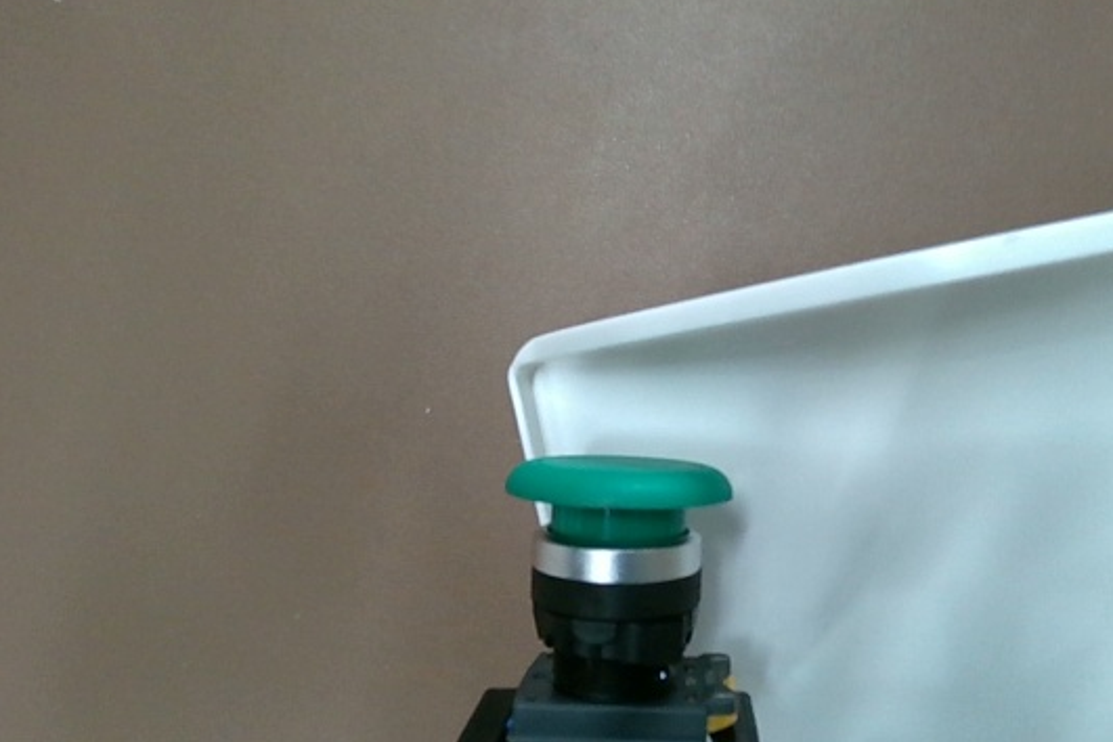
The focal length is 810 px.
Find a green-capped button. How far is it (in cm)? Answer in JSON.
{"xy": [610, 499], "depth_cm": 13.5}
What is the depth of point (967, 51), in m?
0.22
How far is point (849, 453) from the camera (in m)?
0.17
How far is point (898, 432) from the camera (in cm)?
16.8
